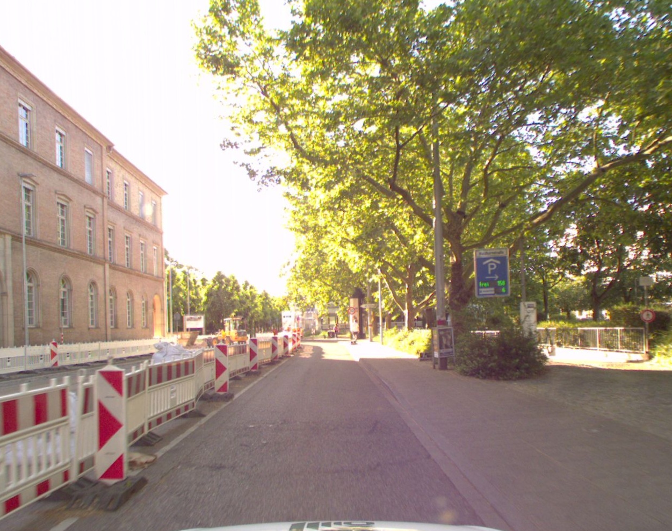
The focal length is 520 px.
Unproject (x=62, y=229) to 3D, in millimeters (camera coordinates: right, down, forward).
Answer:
(-14993, -1860, 28446)

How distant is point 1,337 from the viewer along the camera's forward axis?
856 inches

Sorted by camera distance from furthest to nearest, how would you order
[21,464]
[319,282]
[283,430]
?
[319,282] > [283,430] > [21,464]

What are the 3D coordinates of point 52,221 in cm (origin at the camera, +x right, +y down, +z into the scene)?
(-1456, -215, 2672)

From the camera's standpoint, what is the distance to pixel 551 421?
748 cm

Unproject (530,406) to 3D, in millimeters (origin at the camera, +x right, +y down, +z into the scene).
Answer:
(3335, 2398, 8832)

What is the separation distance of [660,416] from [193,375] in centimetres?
733

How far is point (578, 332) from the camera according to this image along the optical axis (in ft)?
76.9

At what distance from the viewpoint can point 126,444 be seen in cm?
473

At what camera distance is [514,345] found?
13428mm

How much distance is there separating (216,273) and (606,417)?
6571 centimetres

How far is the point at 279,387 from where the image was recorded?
13.4 m

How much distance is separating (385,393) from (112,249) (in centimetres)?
2866

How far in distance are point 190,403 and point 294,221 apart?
23762 millimetres

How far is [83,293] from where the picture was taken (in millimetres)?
29346

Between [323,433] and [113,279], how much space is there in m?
30.7

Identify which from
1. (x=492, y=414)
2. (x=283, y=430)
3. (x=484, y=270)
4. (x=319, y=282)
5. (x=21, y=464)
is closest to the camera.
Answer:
(x=21, y=464)

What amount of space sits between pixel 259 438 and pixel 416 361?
41.5ft

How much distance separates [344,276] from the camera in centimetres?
4932

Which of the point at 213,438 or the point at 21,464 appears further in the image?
the point at 213,438

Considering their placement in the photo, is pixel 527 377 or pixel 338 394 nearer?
pixel 338 394

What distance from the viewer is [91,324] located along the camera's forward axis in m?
30.7
